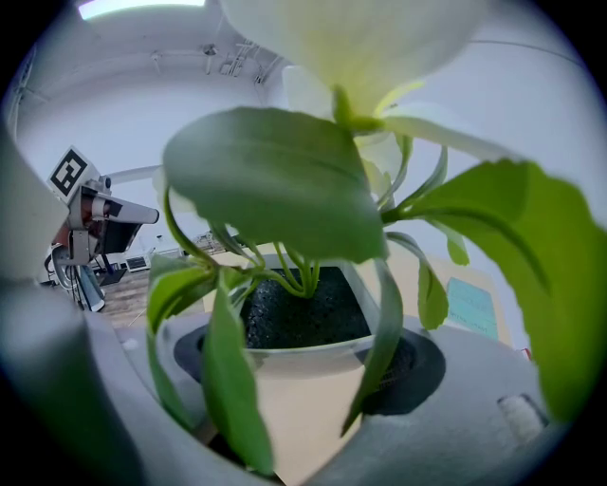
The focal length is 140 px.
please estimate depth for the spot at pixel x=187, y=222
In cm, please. approx. 181.2 cm
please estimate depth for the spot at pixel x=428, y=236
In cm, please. approx. 66.2 cm
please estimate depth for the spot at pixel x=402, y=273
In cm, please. approx. 46.8 cm
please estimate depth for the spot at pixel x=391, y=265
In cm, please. approx. 53.1 cm
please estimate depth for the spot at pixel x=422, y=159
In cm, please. approx. 59.6 cm
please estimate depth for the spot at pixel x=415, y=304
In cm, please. approx. 30.5 cm
